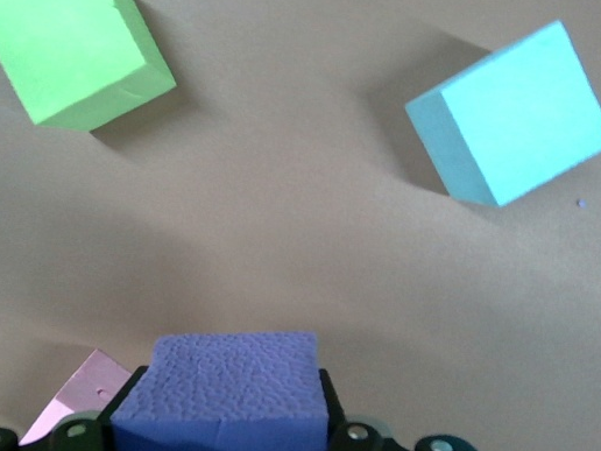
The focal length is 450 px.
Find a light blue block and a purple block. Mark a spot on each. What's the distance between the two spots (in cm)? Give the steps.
Light blue block: at (518, 118), depth ~ 20.3 cm
Purple block: at (221, 425), depth ~ 11.8 cm
Gap in the image plane ~ 16.3 cm
Depth gap = 20.3 - 11.8 = 8.5 cm
Straight-line distance = sqrt(gap in the image plane**2 + depth gap**2) = sqrt(16.3**2 + 8.5**2) = 18.4 cm
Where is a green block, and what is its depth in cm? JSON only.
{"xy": [65, 30], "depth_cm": 20.0}
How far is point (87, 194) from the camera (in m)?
0.271
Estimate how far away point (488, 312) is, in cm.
27.8
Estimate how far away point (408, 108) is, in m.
0.257
